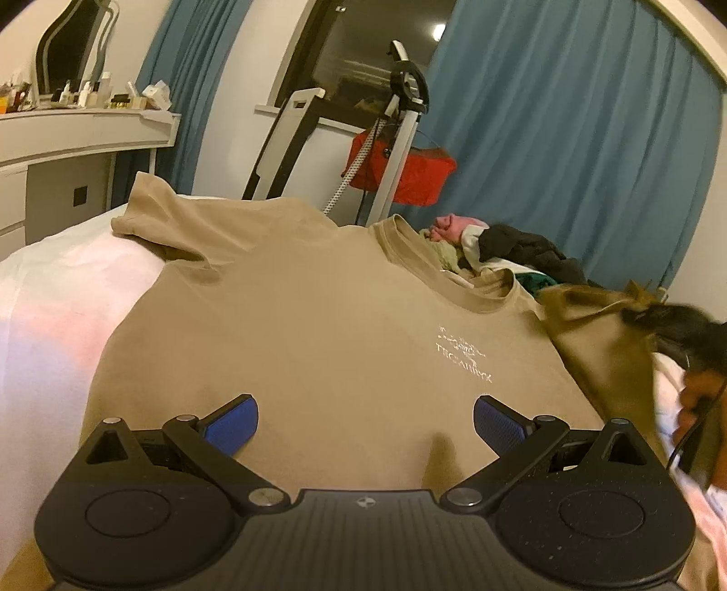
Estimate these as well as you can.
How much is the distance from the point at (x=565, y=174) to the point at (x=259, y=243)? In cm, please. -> 151.4 cm.
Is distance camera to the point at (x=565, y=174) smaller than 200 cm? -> Yep.
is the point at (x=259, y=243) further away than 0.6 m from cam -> Nope.
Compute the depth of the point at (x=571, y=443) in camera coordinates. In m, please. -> 0.080 m.
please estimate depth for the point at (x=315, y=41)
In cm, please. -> 124.5 cm.
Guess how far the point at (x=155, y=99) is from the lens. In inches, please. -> 40.6 in.
